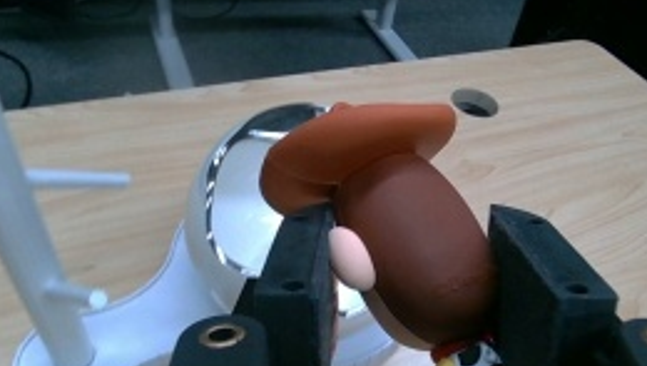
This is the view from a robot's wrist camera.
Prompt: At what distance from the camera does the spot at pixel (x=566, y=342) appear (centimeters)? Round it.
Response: about 7 cm

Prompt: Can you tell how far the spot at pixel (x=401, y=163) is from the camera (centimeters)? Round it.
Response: about 11 cm

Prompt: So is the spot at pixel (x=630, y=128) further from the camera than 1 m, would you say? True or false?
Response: false

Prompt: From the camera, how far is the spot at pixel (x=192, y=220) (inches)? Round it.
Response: about 11 in

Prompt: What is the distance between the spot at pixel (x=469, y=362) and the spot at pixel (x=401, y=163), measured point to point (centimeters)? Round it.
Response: about 4 cm

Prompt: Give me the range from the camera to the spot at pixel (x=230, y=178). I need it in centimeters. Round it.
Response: about 28 cm

